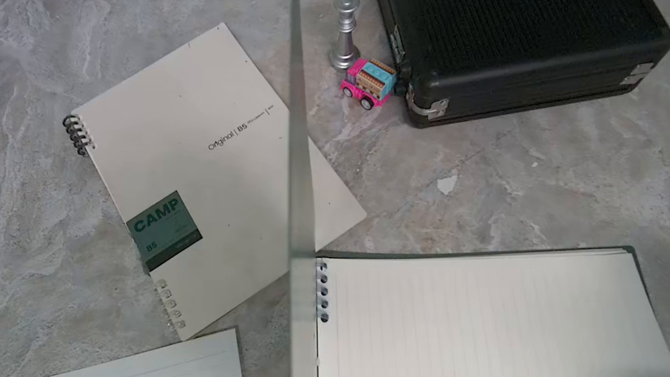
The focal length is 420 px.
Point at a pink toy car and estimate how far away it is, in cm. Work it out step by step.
Position in the image: (370, 77)
Opposite edges: (348, 70), (389, 96)
Apparent size = sqrt((389 - 348)**2 + (96 - 70)**2) = 49 px
True size ~ 4.6 cm
Distance from the camera = focal length * true size / apparent size = 420 * 4.6 / 49 = 39.4 cm
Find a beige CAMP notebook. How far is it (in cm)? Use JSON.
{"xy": [180, 135], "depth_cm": 41.5}
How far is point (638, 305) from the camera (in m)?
0.323
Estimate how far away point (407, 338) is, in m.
0.330
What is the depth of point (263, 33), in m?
0.457
